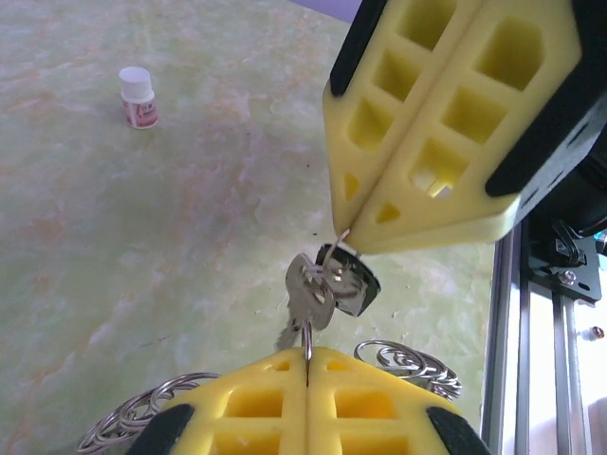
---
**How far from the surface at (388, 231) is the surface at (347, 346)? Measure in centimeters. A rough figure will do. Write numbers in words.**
Twenty centimetres

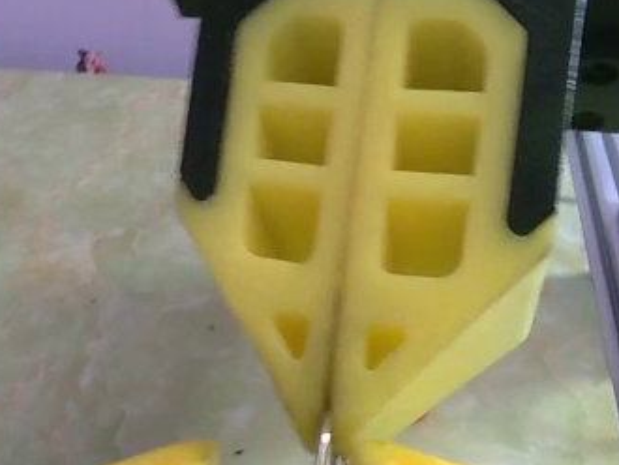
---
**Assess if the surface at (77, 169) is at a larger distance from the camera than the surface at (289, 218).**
Yes

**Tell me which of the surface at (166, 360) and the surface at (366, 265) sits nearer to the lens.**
The surface at (366, 265)

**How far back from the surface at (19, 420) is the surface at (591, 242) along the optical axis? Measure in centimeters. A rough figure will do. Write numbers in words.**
Thirteen centimetres

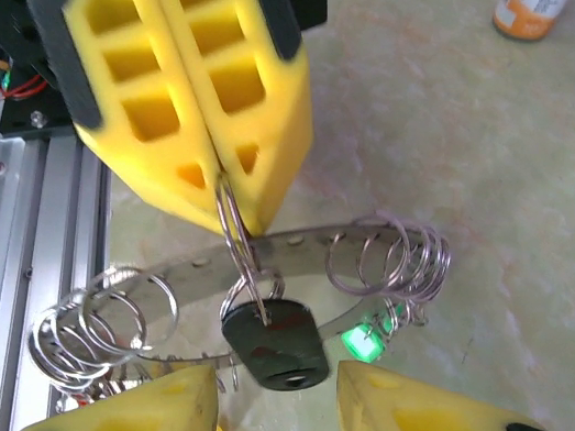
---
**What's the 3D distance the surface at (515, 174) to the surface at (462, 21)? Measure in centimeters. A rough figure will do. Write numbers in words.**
Eighteen centimetres

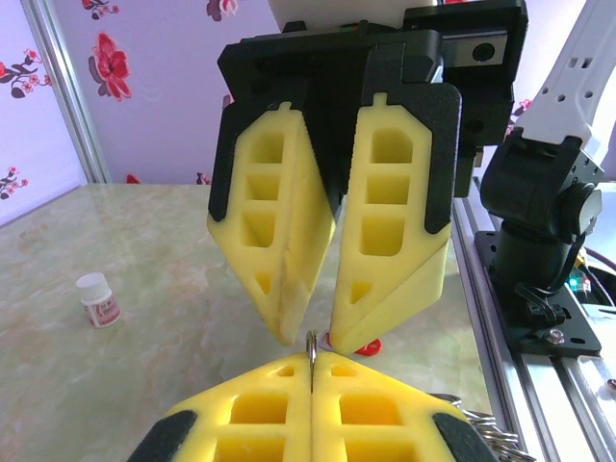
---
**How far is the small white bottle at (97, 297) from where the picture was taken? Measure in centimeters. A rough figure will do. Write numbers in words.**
Thirty-seven centimetres

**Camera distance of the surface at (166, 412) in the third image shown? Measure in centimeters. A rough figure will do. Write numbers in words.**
Seven centimetres

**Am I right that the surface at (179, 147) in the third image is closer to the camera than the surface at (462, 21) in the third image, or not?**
Yes

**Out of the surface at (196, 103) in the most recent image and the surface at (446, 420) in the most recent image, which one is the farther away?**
The surface at (196, 103) in the most recent image

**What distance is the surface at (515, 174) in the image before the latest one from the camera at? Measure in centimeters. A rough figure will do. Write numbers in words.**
Thirty-three centimetres

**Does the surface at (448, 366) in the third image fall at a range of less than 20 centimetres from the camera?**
No

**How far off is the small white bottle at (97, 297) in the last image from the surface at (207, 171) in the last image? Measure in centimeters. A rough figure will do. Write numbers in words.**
Forty-five centimetres

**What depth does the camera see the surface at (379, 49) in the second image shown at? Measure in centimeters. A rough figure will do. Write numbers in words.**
Ten centimetres

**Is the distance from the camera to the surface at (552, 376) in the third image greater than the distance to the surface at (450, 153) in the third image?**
No

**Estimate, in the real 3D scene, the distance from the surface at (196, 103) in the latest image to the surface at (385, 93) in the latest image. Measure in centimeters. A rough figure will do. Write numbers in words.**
Sixty-nine centimetres

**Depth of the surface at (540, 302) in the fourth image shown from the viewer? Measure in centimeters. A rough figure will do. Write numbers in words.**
Thirty-two centimetres

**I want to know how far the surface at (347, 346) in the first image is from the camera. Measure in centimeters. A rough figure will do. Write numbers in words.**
Twenty-seven centimetres

